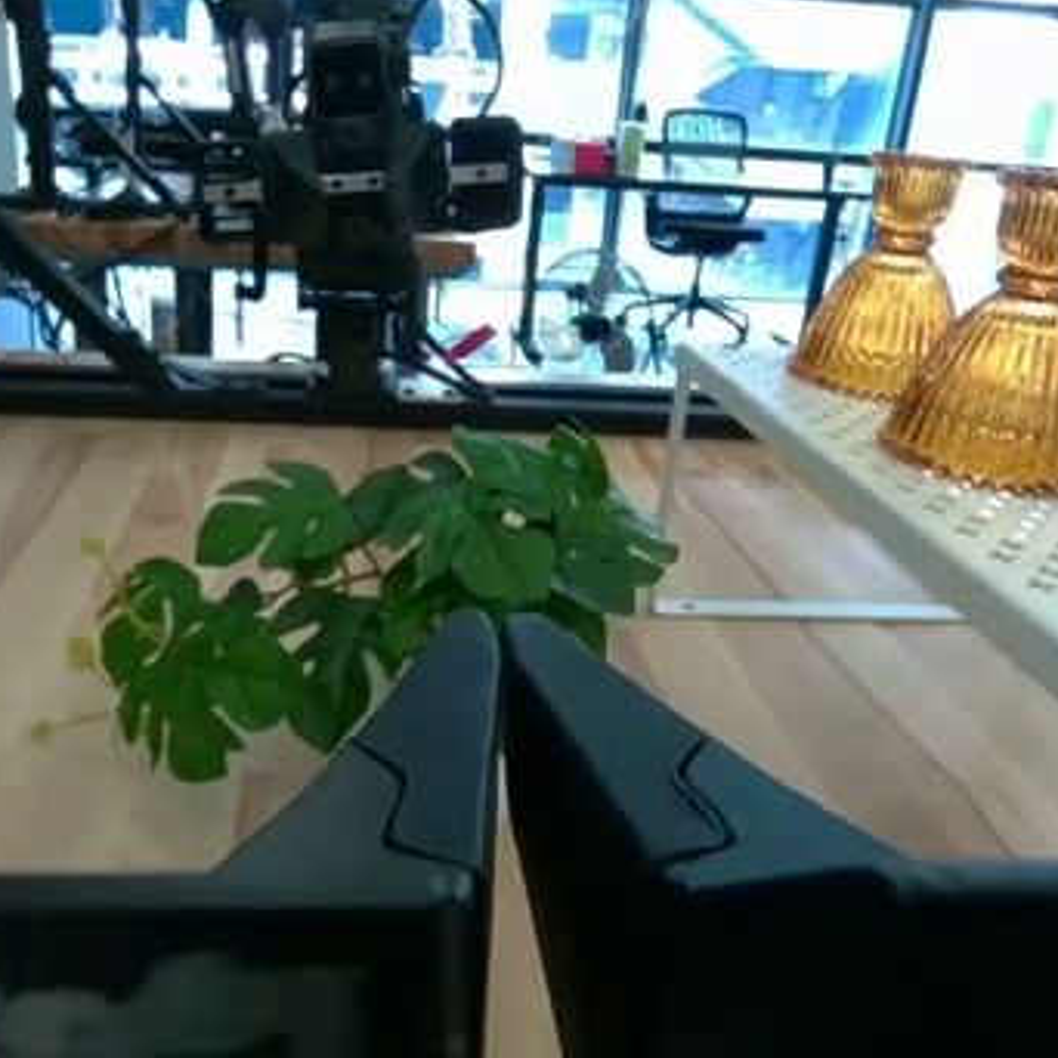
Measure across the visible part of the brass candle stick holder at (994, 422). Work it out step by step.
True span ≈ 9.6 cm
Edges: (989, 483), (1026, 170)
Span in pixels = √((1026 − 989)² + (483 − 170)²) = 315 px
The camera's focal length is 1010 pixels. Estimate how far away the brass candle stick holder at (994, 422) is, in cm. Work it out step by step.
Distance from the camera = focal length × true span ÷ span in pixels = 1010 × 9.6 ÷ 315 = 30.8 cm
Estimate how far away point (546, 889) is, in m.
0.09
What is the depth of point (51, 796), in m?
0.35
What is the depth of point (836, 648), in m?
0.49
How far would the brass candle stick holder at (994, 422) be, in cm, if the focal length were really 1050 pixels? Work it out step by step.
Distance from the camera = focal length × true span ÷ span in pixels = 1050 × 9.6 ÷ 315 = 32.0 cm
